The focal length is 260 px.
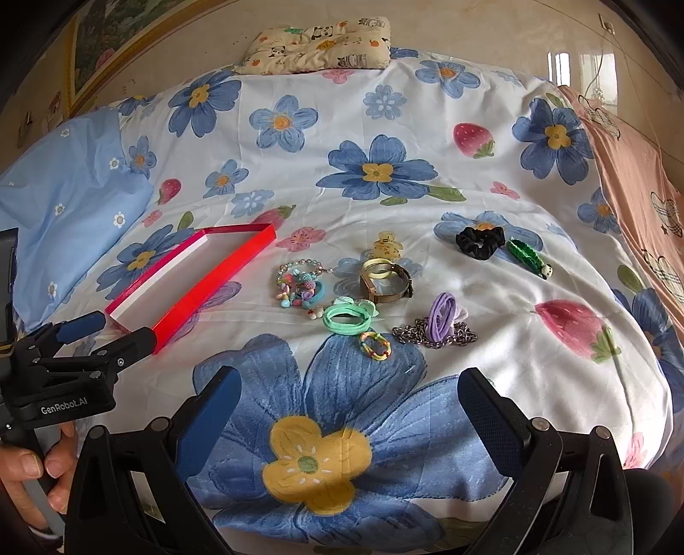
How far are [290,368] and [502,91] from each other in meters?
0.828

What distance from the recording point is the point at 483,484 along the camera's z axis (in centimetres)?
12.4

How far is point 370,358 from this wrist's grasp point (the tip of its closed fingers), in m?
0.092

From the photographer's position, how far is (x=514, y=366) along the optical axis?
0.185 m

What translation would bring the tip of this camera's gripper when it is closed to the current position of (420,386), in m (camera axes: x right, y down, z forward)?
(0.054, 0.034, 0.054)

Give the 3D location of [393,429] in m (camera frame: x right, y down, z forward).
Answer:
(0.032, 0.095, 0.162)

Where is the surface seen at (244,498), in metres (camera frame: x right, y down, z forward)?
(-0.074, 0.149, 0.137)

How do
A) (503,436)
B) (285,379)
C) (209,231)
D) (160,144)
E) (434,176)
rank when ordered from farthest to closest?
(160,144) → (434,176) → (209,231) → (285,379) → (503,436)

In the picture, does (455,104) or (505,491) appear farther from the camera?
(455,104)

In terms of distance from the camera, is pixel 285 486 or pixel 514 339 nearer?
pixel 285 486

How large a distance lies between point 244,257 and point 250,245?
21 millimetres

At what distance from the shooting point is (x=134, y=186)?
618 millimetres

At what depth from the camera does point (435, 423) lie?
16.3 centimetres

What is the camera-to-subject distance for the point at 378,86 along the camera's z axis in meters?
0.534

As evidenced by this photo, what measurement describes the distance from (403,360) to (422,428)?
0.065 metres

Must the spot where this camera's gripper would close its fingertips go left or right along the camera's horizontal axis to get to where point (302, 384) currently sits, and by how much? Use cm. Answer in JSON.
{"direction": "left", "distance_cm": 3.6}

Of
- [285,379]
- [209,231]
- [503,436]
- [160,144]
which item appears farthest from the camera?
[160,144]

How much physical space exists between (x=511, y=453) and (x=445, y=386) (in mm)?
122

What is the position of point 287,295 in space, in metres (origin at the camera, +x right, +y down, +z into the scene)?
(-0.070, 0.004, 0.304)

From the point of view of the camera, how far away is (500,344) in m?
0.204

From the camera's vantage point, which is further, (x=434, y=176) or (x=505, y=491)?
(x=434, y=176)

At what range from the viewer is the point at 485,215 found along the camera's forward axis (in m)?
0.420

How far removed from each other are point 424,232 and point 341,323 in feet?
0.667

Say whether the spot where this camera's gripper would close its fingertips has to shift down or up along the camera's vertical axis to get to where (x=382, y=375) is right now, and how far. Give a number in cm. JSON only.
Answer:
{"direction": "down", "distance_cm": 3.0}

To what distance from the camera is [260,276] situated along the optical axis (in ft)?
1.173

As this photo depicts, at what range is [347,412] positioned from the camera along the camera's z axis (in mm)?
177

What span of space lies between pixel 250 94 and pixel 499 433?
0.813m
